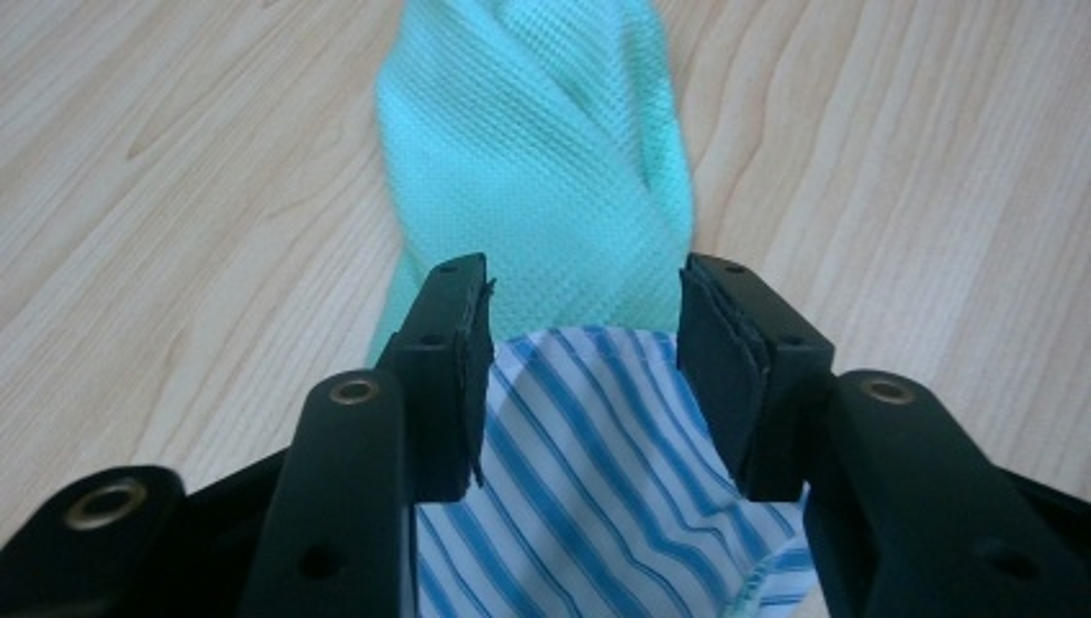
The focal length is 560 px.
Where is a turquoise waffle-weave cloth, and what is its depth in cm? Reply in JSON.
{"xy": [539, 173], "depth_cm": 15.2}
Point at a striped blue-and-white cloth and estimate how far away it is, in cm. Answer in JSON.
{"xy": [608, 529], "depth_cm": 11.7}
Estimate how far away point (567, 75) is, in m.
0.163
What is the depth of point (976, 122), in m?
0.170
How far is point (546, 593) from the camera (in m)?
0.114
